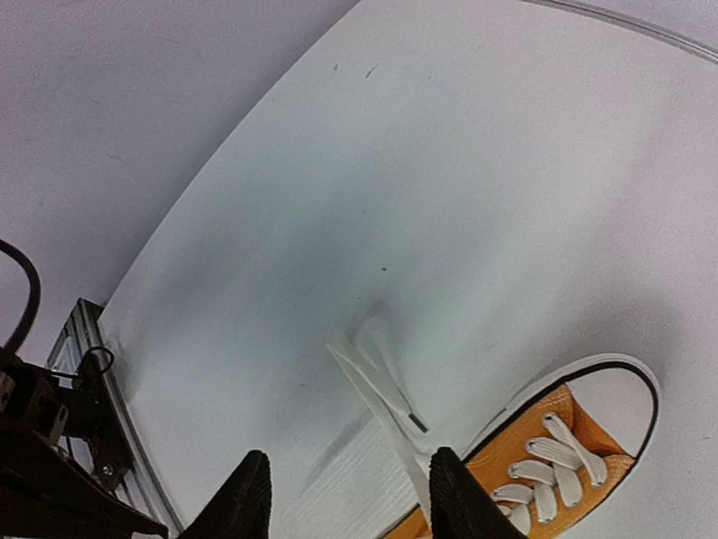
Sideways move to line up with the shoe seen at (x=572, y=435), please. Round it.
12 cm to the right

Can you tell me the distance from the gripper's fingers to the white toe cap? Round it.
16 cm

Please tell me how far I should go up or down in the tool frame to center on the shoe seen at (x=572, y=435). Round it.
7 cm down

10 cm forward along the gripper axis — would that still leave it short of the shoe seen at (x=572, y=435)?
nope

